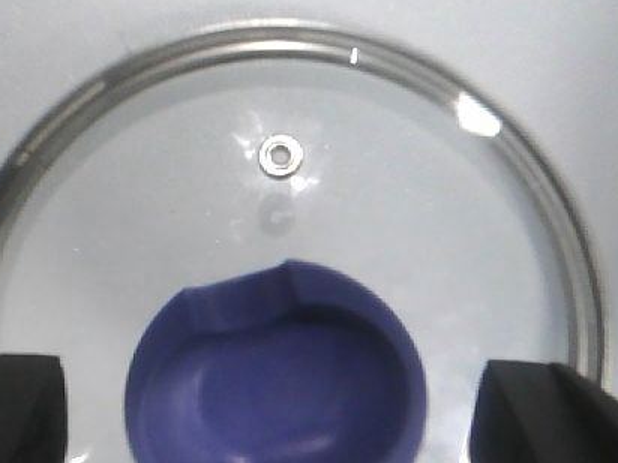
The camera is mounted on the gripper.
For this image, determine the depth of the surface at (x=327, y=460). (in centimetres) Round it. about 15 cm
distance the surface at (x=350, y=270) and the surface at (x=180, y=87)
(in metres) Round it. about 0.07 m
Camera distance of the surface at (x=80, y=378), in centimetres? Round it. about 20 cm
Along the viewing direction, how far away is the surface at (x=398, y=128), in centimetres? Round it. about 20 cm
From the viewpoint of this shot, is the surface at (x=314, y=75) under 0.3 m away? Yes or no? yes
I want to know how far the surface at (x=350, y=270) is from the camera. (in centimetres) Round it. about 20 cm
